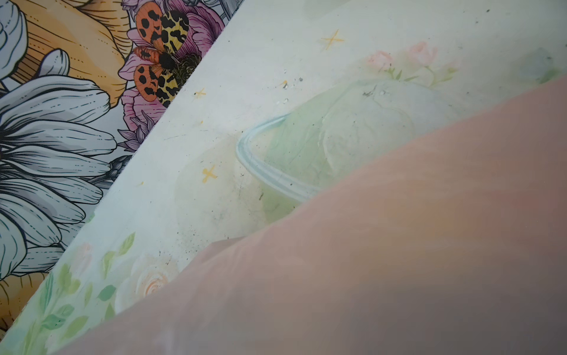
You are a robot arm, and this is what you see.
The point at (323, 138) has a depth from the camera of 206 mm.
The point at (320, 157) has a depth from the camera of 200 mm.
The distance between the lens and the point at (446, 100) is 177 mm.
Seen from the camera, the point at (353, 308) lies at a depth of 81 mm.
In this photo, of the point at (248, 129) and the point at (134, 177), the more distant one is the point at (134, 177).
